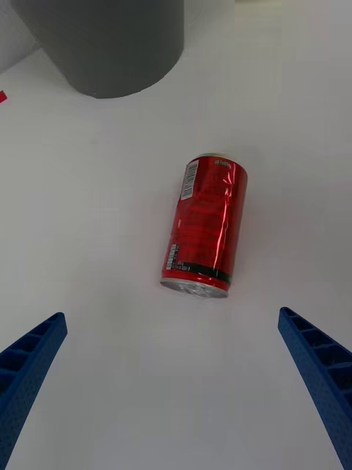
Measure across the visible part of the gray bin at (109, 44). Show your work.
True size: about 15.1 cm
Edge pixels: (43, 49), (182, 49)
Apparent size = 182 - 43 = 139 px
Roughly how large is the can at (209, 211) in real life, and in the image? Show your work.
True size: about 10.8 cm
Edge pixels: (192, 293), (222, 157)
Apparent size = sqrt((222 - 192)^2 + (293 - 157)^2) = 139 px
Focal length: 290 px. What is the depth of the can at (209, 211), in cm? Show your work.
Distance from the camera = focal length * true size / apparent size = 290 * 10.8 / 139 = 22.5 cm
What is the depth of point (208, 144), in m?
0.288
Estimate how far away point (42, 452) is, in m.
0.214
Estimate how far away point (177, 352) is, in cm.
22.4
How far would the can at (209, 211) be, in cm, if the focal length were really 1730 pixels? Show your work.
Distance from the camera = focal length * true size / apparent size = 1730 * 10.8 / 139 = 134.4 cm
